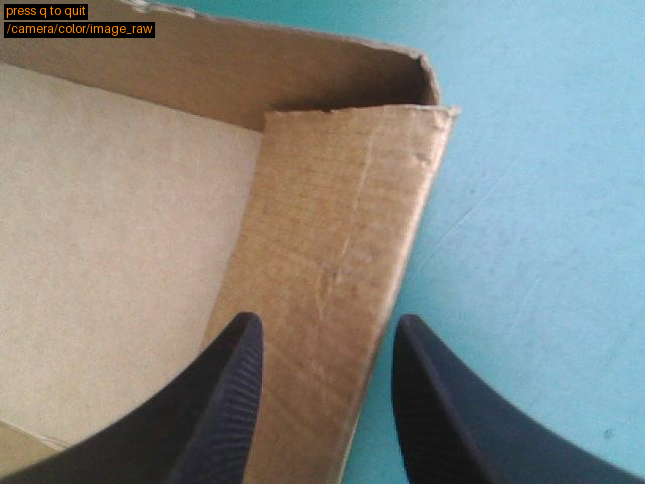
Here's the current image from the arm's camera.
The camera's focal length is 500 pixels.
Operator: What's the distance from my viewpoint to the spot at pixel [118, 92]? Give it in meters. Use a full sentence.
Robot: From where the picture was taken, the spot at pixel [118, 92] is about 0.267 m away.
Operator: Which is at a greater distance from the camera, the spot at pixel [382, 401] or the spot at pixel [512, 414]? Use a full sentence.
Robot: Comparing how far the spot at pixel [382, 401] and the spot at pixel [512, 414] are from the camera, the farther is the spot at pixel [382, 401].
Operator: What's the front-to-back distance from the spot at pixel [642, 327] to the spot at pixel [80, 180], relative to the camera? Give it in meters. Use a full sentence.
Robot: From the camera, the spot at pixel [80, 180] is more distant than the spot at pixel [642, 327] by 0.049 m.
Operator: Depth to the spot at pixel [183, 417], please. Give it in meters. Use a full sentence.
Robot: From the lens, the spot at pixel [183, 417] is about 0.075 m away.
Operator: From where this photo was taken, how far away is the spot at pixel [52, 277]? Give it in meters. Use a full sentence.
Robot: The camera sees the spot at pixel [52, 277] at a depth of 0.261 m.
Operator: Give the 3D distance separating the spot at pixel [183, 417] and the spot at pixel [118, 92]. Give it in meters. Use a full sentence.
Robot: Measured point to point, the spot at pixel [183, 417] and the spot at pixel [118, 92] are 0.233 m apart.
